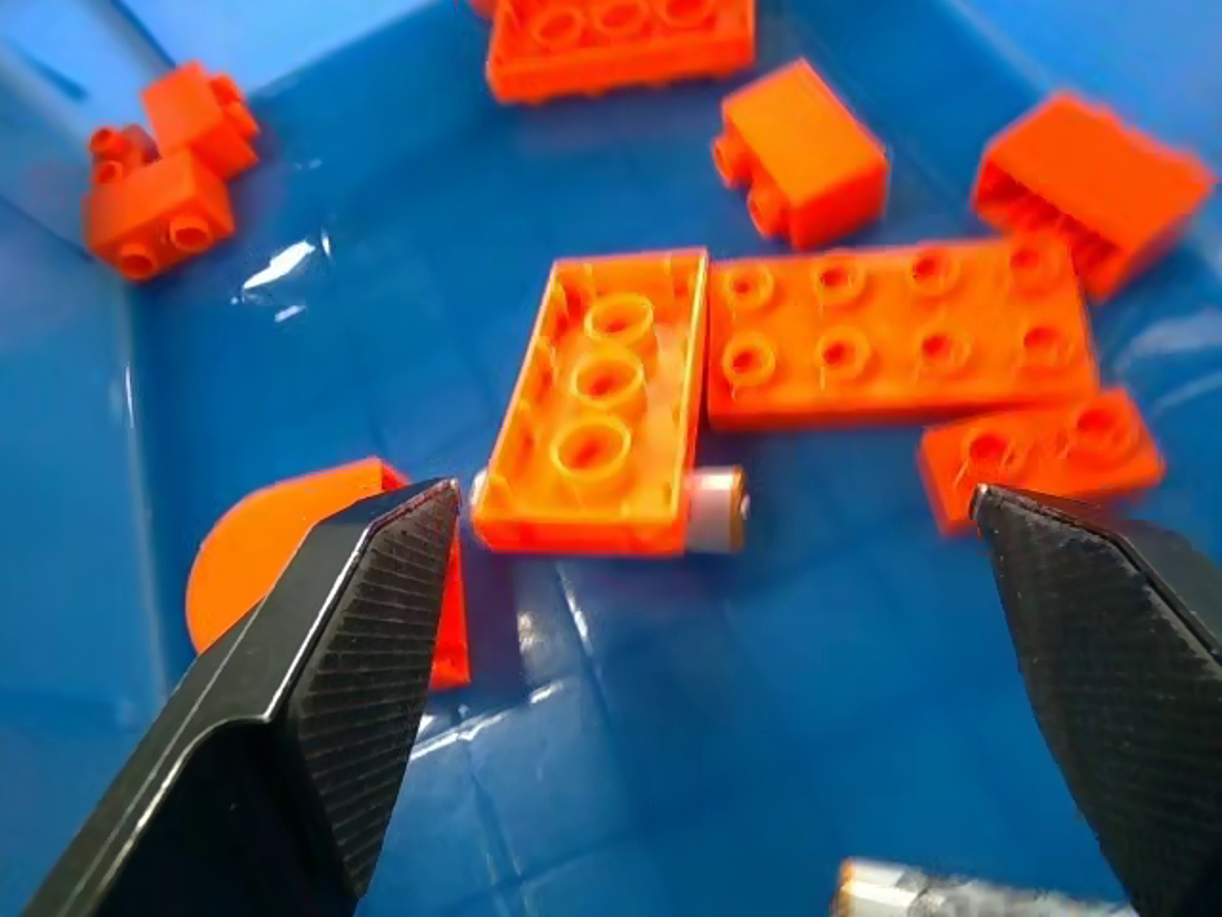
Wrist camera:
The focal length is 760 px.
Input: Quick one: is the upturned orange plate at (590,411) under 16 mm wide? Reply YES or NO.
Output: NO.
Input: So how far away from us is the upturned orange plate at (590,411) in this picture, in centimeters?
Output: 13.1 cm or so.
